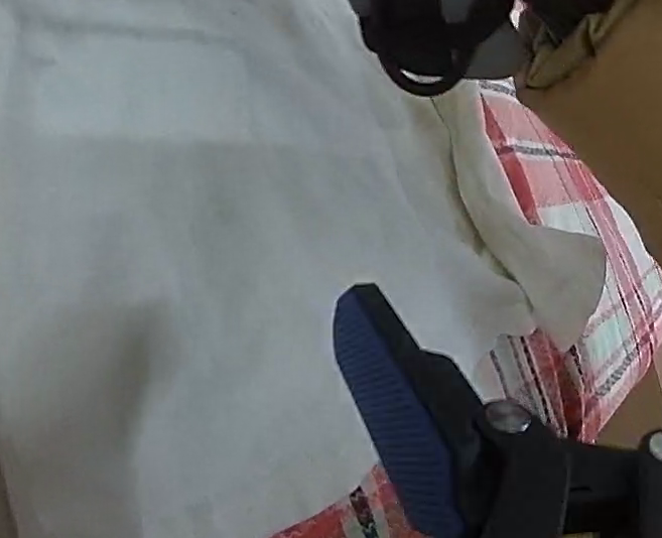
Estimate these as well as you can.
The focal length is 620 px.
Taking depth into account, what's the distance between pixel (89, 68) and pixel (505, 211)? 8.4 in.
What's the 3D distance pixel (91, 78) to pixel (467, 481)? 5.5 in.
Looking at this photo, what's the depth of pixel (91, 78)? 6.1 in.
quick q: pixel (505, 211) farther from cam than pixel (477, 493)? Yes.
